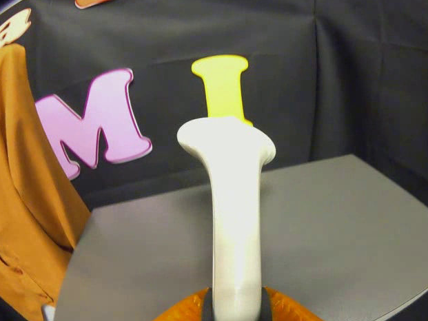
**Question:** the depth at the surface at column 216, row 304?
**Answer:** About 10.0 cm

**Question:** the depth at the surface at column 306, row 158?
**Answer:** About 81.8 cm

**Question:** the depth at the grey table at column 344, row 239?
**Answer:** About 19.8 cm

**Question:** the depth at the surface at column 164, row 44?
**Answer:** About 56.2 cm

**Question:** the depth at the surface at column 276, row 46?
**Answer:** About 61.8 cm

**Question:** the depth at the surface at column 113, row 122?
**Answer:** About 63.3 cm

